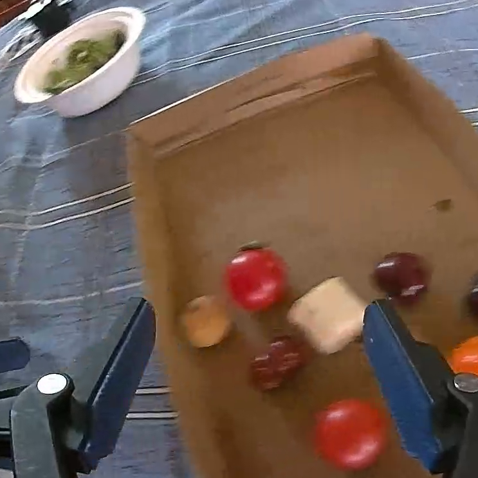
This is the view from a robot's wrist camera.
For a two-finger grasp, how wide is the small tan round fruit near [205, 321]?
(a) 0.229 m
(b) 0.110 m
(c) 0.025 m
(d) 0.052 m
(c) 0.025 m
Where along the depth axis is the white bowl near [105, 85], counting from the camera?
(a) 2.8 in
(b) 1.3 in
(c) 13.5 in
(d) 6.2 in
(c) 13.5 in
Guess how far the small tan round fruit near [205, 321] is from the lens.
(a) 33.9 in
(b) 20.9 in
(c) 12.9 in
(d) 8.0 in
(d) 8.0 in
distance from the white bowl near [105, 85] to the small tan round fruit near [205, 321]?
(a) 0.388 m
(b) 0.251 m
(b) 0.251 m
